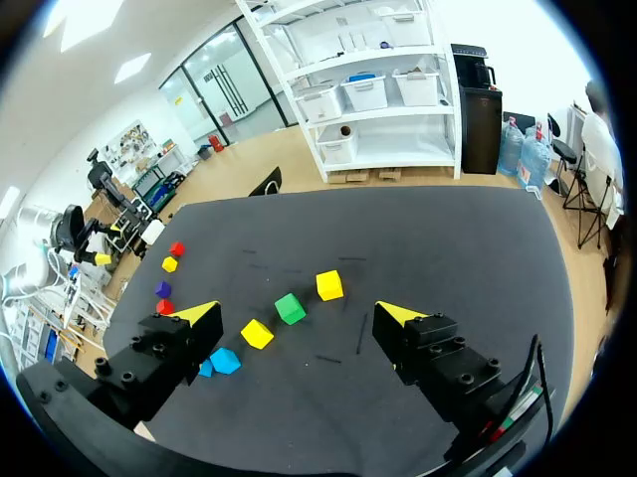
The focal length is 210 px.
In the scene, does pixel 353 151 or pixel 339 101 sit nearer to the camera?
pixel 339 101

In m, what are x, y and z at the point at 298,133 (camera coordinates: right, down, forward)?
(-0.106, -1.532, 3.042)

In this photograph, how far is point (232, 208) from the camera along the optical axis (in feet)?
1.937

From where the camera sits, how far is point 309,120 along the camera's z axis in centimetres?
137.1

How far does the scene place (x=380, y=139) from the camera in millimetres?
1668

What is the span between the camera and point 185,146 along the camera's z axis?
4363 millimetres

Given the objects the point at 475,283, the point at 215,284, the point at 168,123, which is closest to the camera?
the point at 475,283

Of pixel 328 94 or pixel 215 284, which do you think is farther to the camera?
pixel 328 94

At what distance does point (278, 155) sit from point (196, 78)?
2987mm

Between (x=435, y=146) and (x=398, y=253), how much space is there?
5.168 ft

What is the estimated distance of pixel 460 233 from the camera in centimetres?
27.5

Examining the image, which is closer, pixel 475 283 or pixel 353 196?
pixel 475 283

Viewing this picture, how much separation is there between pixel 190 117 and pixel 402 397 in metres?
5.607

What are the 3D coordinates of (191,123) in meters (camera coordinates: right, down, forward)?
(-2.780, -2.652, 4.128)

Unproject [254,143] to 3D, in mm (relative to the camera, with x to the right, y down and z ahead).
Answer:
(-932, -1624, 3569)

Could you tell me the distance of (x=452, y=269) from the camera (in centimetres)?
24.6

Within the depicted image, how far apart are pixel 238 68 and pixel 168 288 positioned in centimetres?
402.2

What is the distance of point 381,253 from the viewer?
31.5 centimetres

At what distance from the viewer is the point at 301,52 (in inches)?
53.12

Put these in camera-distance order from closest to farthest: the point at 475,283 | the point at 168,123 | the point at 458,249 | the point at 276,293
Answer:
the point at 475,283, the point at 458,249, the point at 276,293, the point at 168,123

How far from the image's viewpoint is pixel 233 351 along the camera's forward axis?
0.287m

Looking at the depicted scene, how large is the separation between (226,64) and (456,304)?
4452mm

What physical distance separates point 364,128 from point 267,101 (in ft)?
8.067
